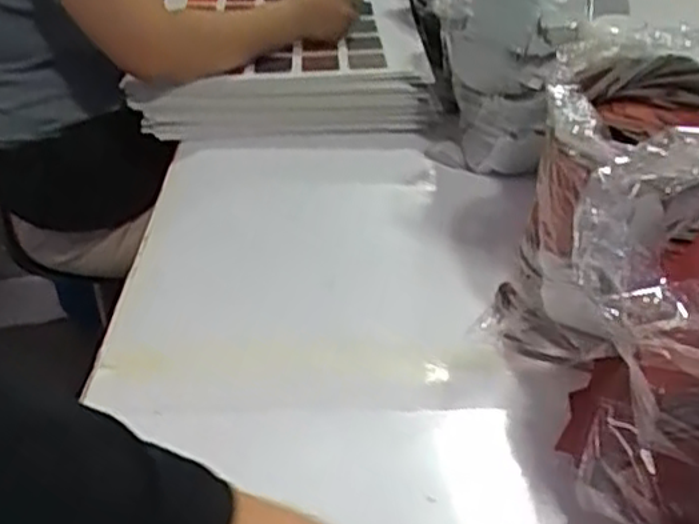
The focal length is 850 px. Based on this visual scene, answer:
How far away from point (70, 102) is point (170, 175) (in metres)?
0.21

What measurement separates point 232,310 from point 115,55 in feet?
1.18

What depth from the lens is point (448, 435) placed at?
2.090 feet

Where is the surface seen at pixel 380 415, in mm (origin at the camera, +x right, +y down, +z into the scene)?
(24, 117, 649)

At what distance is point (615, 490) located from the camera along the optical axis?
486 mm

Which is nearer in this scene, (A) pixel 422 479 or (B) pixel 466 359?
(A) pixel 422 479

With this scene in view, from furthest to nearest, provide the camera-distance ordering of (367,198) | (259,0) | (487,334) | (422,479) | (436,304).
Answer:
(259,0)
(367,198)
(436,304)
(487,334)
(422,479)

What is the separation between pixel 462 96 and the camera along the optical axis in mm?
994

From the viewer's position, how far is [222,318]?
39.91 inches

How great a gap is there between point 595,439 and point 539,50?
1.759ft

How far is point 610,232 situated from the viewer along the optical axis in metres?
0.45

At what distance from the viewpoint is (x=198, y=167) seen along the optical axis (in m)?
1.09

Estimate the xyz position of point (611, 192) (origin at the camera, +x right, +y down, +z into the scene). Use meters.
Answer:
(0.151, -0.040, 0.486)

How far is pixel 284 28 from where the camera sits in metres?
1.28

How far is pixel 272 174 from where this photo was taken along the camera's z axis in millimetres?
1062

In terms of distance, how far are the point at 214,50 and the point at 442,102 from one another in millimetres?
322

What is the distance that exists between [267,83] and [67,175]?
306 mm

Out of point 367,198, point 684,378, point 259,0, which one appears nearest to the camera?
point 684,378

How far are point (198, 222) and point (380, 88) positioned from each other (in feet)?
0.97

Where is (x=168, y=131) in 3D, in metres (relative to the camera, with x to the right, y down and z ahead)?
(-0.229, -0.166, 1.076)

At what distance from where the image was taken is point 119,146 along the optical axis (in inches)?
43.92

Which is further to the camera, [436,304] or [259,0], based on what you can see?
[259,0]

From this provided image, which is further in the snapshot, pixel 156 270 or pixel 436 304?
pixel 156 270
